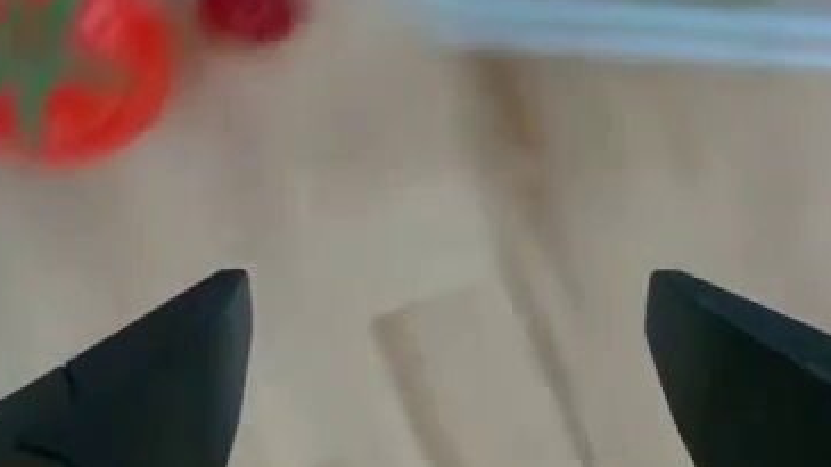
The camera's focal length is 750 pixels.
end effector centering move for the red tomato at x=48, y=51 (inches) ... 3.6 to the left, 0.9 up
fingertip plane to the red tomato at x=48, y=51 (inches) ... 2.9
